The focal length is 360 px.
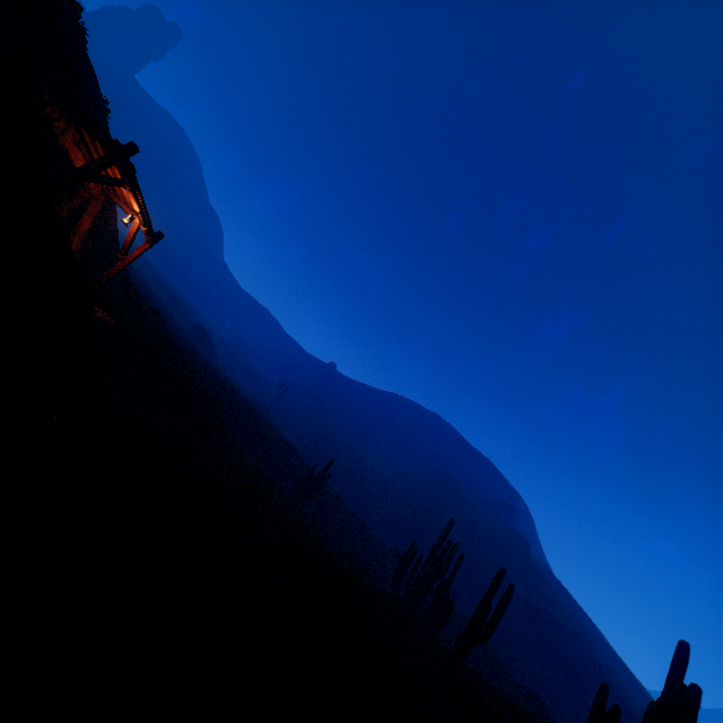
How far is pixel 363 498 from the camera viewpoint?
5278 centimetres

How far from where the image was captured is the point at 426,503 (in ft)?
193

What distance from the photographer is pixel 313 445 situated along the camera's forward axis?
60.0 m

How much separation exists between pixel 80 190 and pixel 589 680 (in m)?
59.5

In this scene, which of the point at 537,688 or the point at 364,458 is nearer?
the point at 537,688

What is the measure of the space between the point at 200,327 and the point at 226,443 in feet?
151

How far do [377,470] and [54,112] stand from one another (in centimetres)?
6286

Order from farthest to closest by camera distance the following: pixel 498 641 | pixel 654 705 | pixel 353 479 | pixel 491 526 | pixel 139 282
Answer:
pixel 491 526
pixel 353 479
pixel 139 282
pixel 498 641
pixel 654 705

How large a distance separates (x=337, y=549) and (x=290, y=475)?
929 cm

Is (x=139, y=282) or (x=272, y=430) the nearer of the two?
(x=272, y=430)

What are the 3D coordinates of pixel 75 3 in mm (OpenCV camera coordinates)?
(-10391, -12974, 13117)

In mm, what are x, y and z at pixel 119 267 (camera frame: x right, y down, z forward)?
(-9034, -3517, 13477)

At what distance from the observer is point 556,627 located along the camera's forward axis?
4288cm

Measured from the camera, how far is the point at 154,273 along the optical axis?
2709 inches

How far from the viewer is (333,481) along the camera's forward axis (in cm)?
5269

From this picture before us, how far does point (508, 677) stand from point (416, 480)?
4273 cm

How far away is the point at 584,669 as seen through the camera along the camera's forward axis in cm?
4034

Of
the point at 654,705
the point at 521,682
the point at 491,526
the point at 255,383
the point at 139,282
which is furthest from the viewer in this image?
the point at 255,383

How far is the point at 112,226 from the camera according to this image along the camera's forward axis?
1656cm

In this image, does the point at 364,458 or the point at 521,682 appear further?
the point at 364,458

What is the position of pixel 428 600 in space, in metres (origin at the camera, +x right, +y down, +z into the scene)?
(5.75, 20.43, 30.91)

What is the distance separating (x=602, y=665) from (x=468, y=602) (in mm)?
18400

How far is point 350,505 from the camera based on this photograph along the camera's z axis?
50.6m
